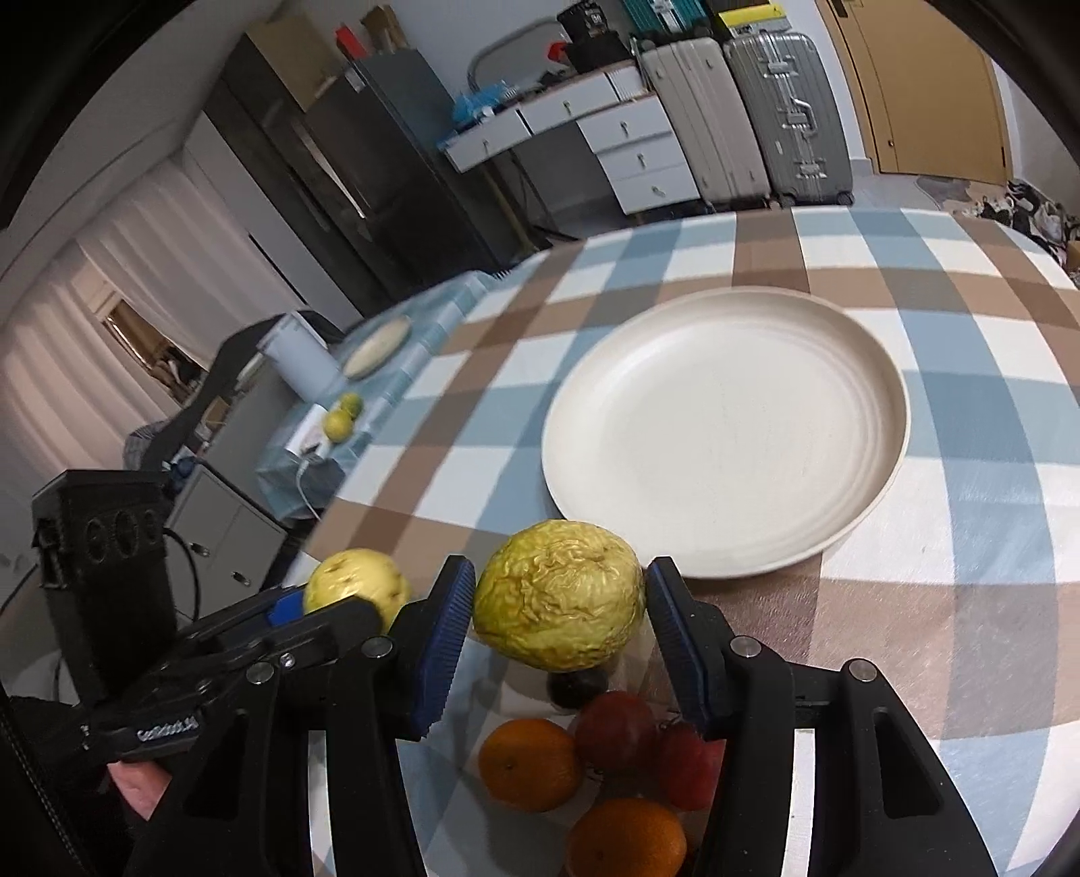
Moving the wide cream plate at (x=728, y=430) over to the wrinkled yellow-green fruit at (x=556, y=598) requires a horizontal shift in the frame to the left.
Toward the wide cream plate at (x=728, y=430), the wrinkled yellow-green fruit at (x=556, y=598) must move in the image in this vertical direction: up.
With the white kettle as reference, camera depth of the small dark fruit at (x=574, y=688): closer.
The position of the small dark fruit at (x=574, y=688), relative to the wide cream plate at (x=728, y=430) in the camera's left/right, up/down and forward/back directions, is 89 mm to the left, 113 mm down and 64 mm back.
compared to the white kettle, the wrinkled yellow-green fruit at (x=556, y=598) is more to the right in this shot.
